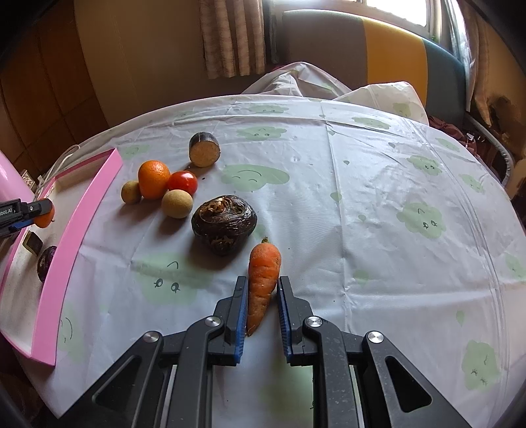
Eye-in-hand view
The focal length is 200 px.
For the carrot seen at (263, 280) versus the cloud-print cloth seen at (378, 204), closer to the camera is the carrot.
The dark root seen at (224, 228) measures 4 cm across.
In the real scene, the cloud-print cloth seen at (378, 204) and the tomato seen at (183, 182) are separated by 18 cm, point to point.
